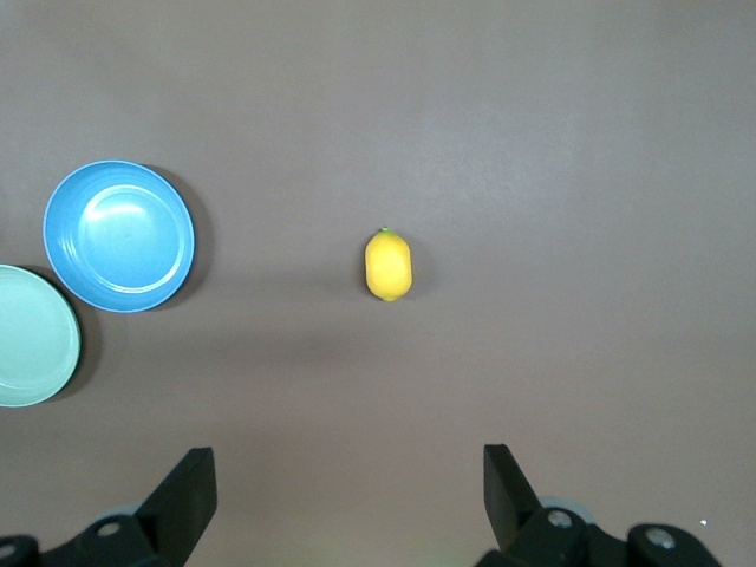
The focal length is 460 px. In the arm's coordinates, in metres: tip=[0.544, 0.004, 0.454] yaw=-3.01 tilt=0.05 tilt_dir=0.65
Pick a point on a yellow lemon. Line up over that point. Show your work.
Yellow lemon: at (386, 251)
Going straight down, the gripper lands at: (383, 287)
Error right in the picture: about 0.005 m
Error up in the picture: about 0.045 m
Picture right, in the arm's axes = (cos(yaw), sin(yaw)) = (cos(-3.01), sin(-3.01)) = (-0.991, -0.131)
Picture up, in the arm's axes = (-sin(yaw), cos(yaw)) = (0.131, -0.991)
Move = error right * picture right + error up * picture up = 0.005 * (-0.991, -0.131) + 0.045 * (0.131, -0.991) = (0.001, -0.045) m
Target = tip + move = (0.544, 0.004) + (0.001, -0.045) = (0.545, -0.041) m
Distance to move = sqrt(0.001^2 + (-0.045)^2) = 0.045 m
Already lined up (within 0.02 m)? 0.045 >= 0.02, so no
